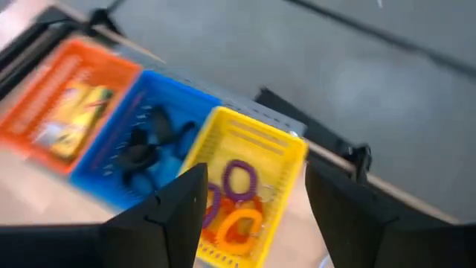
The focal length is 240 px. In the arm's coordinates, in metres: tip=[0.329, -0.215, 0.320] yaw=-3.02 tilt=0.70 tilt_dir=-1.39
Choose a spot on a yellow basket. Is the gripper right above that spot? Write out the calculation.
Yellow basket: pixel (249, 185)
Going straight down, the gripper lands at: (254, 202)
Offset right in the image ≈ -0.006 m
Offset up in the image ≈ 0.020 m
Image right, in the arm's axes = (cos(yaw), sin(yaw)) = (cos(-3.02), sin(-3.02)) = (-0.993, -0.121)
Image up, in the arm's axes = (-sin(yaw), cos(yaw)) = (0.121, -0.993)
Move = offset right · image right + offset up · image up = -0.006 · (-0.993, -0.121) + 0.020 · (0.121, -0.993) = (0.008, -0.019) m
Target = tip + move = (0.329, -0.215) + (0.008, -0.019) = (0.337, -0.234) m
Length of the move = √(0.008² + (-0.019)²) = 0.021 m
Lined up (within 0.02 m)? 0.021 ≥ 0.02, so no
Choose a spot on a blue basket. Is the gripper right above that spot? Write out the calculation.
Blue basket: pixel (152, 145)
Going straight down, the gripper lands at: (254, 202)
Offset right in the image ≈ -0.132 m
Offset up in the image ≈ 0.072 m
Image right, in the arm's axes = (cos(yaw), sin(yaw)) = (cos(-3.02), sin(-3.02)) = (-0.993, -0.121)
Image up, in the arm's axes = (-sin(yaw), cos(yaw)) = (0.121, -0.993)
Move = offset right · image right + offset up · image up = -0.132 · (-0.993, -0.121) + 0.072 · (0.121, -0.993) = (0.140, -0.056) m
Target = tip + move = (0.329, -0.215) + (0.140, -0.056) = (0.469, -0.271) m
Length of the move = √(0.140² + (-0.056)²) = 0.151 m
Lined up (within 0.02 m)? 0.151 ≥ 0.02, so no
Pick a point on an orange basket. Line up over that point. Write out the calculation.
Orange basket: pixel (71, 97)
Going straight down, the gripper lands at: (254, 202)
Offset right in the image ≈ -0.244 m
Offset up in the image ≈ 0.135 m
Image right, in the arm's axes = (cos(yaw), sin(yaw)) = (cos(-3.02), sin(-3.02)) = (-0.993, -0.121)
Image up, in the arm's axes = (-sin(yaw), cos(yaw)) = (0.121, -0.993)
Move = offset right · image right + offset up · image up = -0.244 · (-0.993, -0.121) + 0.135 · (0.121, -0.993) = (0.259, -0.105) m
Target = tip + move = (0.329, -0.215) + (0.259, -0.105) = (0.588, -0.320) m
Length of the move = √(0.259² + (-0.105)²) = 0.279 m
Lined up before moving (within 0.02 m)? 0.279 ≥ 0.02, so no
